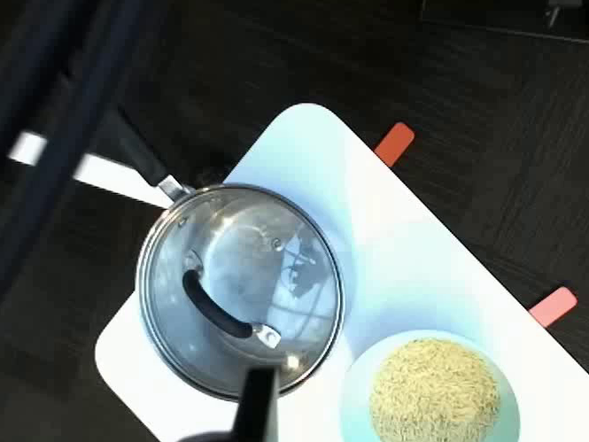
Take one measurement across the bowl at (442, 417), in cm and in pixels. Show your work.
True span ≈ 14.8 cm
Edges: (340, 417), (518, 417)
Span in the image = 518 - 340 = 178 px
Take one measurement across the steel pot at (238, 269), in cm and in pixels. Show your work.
True span ≈ 15.8 cm
Edges: (137, 271), (338, 270)
Span in the image = √((338 - 137)² + (271 - 270)²) = 201 px
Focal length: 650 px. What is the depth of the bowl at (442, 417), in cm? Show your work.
Depth = focal length · true span / span in the image = 650 · 14.8 / 178 = 54.0 cm
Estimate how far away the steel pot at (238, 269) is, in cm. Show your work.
Depth = focal length · true span / span in the image = 650 · 15.8 / 201 = 51.1 cm
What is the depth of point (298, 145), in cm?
57.5
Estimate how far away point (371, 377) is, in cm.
57.0
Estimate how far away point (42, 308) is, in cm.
149.2
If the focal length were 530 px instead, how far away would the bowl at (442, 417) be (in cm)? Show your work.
Depth = focal length · true span / span in the image = 530 · 14.8 / 178 = 44.1 cm
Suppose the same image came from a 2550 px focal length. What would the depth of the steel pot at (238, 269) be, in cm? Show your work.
Depth = focal length · true span / span in the image = 2550 · 15.8 / 201 = 200.4 cm
